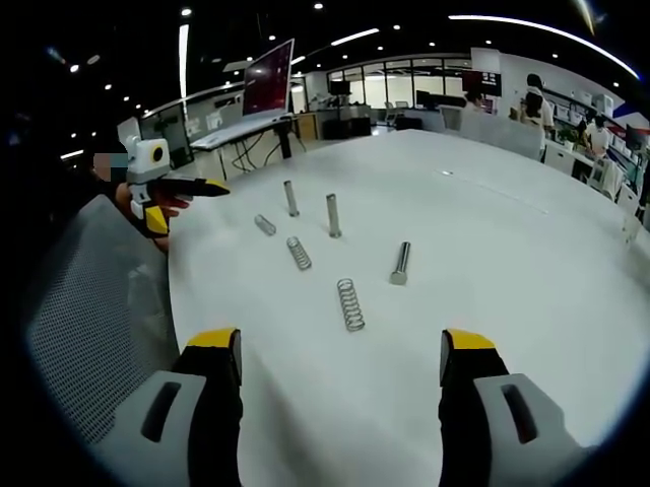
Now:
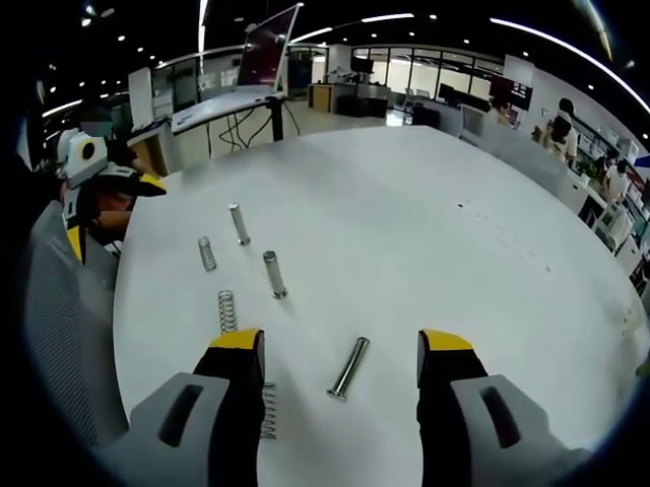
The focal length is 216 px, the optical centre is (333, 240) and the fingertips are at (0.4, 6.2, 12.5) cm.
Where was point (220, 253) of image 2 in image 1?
[276, 224]
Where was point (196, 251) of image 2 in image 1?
[253, 226]
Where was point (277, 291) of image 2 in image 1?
[334, 232]
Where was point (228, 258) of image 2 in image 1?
[283, 226]
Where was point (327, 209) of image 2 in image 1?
[351, 189]
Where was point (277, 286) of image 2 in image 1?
[334, 227]
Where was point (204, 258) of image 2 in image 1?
[264, 227]
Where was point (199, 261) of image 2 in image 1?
[259, 231]
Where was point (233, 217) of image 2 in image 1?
[285, 191]
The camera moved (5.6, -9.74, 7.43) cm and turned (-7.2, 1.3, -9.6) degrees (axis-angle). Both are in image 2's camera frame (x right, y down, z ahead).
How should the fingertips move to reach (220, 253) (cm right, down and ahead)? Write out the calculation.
Match in image 1: (276, 224)
Lens distortion: small
With the camera's turn undone = (276, 224) rotated by (7.2, -1.3, 9.6) degrees = (275, 186)
Disparity in y = 186 - 253 = -67 px
Pixels from centre = 186 - 240 = -54 px
Depth = (focal length × move down - pixels from centre × move ahead) / disparity = (216 × (-9.74) - (-54) × 7.43) / (-67) = (-2103.84 - (-401.22)) / (-67) = -1702.62 / (-67) = 25.4 cm
Right of the camera ≈ -14.7 cm
Down from the camera ≈ 1.7 cm
From the fingertips = (right, down, depth) - fingertips = (-14.7, 1.7, 25.4) - (0.4, 6.2, 12.5) = (-15.1, -4.5, 12.9) cm
Between the fingers? no
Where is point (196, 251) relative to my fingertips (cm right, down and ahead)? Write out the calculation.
Match in image 1: (253, 226)
Lens distortion: large, but it mostly cancels out here
With the camera's turn undone = (253, 226) rotated by (7.2, -1.3, 9.6) degrees = (252, 184)
Disparity in y = 184 - 251 = -67 px
Pixels from centre = 184 - 240 = -56 px
Depth = (focal length × move down - pixels from centre × move ahead) / disparity = (216 × (-9.74) - (-56) × 7.43) / (-67) = (-2103.84 - (-416.08)) / (-67) = -1687.76 / (-67) = 25.2 cm
Right of the camera ≈ -18.8 cm
Down from the camera ≈ 1.5 cm
From the fingertips = (right, down, depth) - fingertips = (-18.8, 1.5, 25.2) - (0.4, 6.2, 12.5) = (-19.2, -4.7, 12.7) cm
Between the fingers? no
